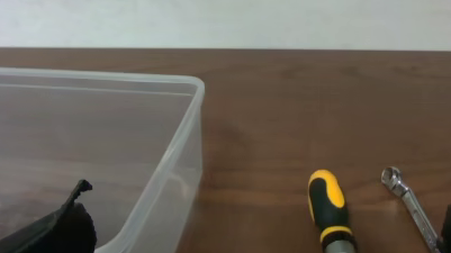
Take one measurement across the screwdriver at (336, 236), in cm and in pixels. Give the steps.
True size ≈ 2.4 cm
Edge pixels: (321, 240), (352, 232)
Size in the image = √((352 − 321)² + (240 − 232)²) = 32 px
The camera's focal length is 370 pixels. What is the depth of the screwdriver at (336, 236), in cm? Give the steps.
Depth = focal length × true size ÷ size in the image = 370 × 2.4 ÷ 32 = 27.8 cm
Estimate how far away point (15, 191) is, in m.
0.335
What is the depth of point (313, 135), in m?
0.408
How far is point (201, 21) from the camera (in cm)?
60.2
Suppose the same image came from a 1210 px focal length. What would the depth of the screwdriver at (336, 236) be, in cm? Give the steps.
Depth = focal length × true size ÷ size in the image = 1210 × 2.4 ÷ 32 = 90.8 cm
